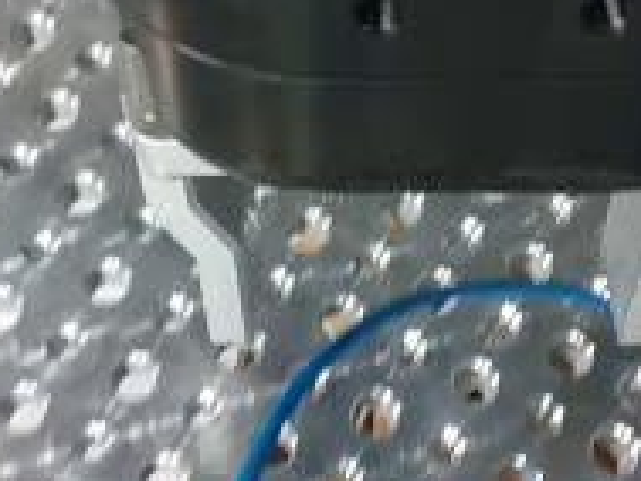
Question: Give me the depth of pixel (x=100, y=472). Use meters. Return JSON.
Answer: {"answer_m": 0.182}

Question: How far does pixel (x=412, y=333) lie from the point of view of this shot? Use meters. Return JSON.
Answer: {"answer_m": 0.197}

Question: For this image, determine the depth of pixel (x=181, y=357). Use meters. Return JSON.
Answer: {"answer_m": 0.192}

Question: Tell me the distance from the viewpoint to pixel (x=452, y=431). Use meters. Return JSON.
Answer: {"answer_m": 0.189}

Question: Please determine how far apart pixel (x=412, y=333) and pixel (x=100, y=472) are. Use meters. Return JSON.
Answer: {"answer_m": 0.062}

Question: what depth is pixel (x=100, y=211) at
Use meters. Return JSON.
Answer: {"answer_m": 0.203}

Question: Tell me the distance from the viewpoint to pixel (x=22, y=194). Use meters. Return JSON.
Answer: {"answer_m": 0.204}

